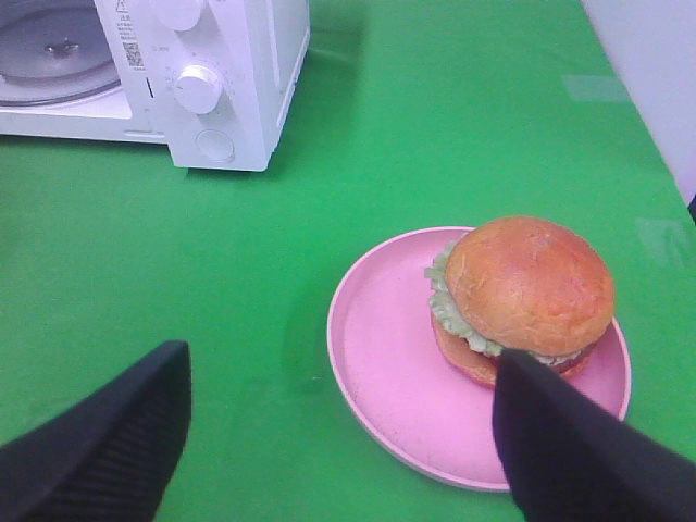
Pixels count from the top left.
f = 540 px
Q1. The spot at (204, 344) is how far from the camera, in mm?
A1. Looks like 411mm.

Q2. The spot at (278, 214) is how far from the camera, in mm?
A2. Looks like 505mm.

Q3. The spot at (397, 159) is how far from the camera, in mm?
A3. Looks like 560mm.

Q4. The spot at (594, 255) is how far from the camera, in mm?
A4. Looks like 343mm.

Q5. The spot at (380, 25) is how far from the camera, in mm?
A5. Looks like 757mm.

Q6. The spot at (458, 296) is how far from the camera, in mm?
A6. Looks like 351mm.

